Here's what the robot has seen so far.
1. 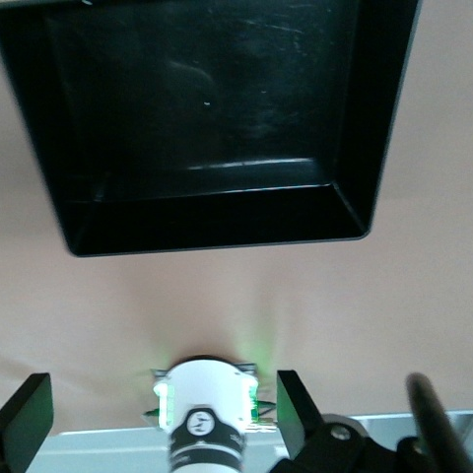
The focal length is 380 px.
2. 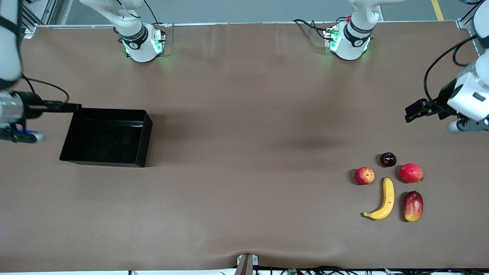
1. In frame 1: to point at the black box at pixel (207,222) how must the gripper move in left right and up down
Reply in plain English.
3.4 cm right and 4.6 cm up should do it.
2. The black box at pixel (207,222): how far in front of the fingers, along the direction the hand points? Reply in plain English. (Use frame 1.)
Something like 28.1 cm.
